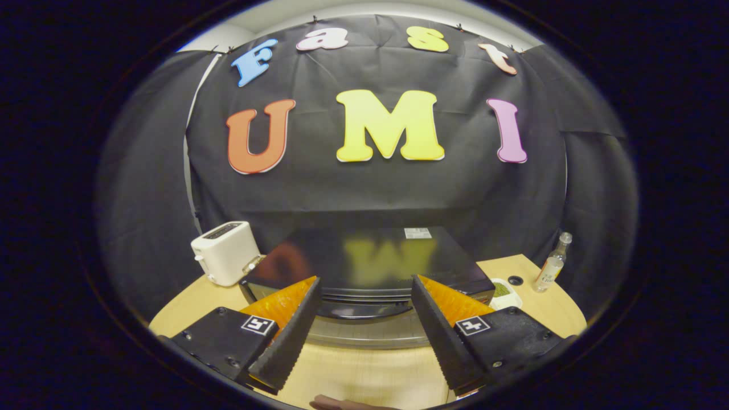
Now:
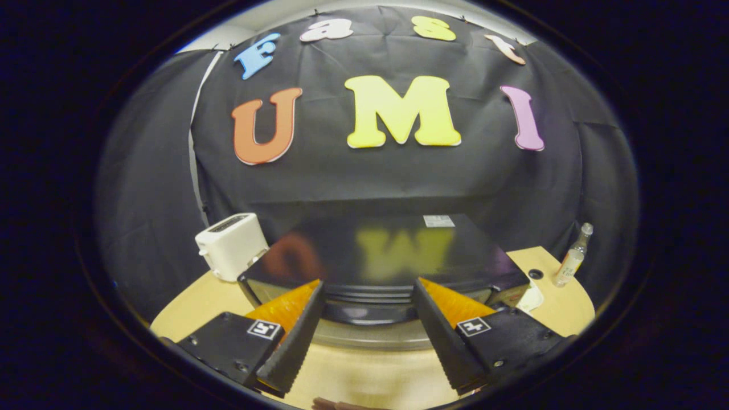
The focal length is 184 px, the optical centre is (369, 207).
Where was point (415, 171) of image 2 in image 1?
[400, 184]
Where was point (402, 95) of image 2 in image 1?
[390, 111]
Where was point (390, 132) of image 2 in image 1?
[377, 147]
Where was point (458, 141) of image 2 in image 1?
[441, 156]
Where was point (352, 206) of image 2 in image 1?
[339, 217]
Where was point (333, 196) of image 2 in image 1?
[322, 207]
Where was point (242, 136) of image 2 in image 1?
[237, 145]
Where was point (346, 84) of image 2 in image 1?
[338, 98]
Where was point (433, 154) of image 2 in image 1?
[417, 168]
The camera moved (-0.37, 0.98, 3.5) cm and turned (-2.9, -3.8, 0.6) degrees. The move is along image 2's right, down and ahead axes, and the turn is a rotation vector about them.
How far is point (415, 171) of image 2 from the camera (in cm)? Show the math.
In image 1: (400, 184)
Lens distortion: small
With the camera's turn undone = (400, 184) rotated by (2.9, 3.8, -0.6) degrees = (413, 174)
Parallax in y = 174 - 171 = 3 px, too small to triangulate
Estimated depth ≈ 53.2 cm
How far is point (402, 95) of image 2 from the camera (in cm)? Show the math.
In image 1: (390, 111)
Lens distortion: too large to triangulate
Estimated depth ≈ 48.4 cm
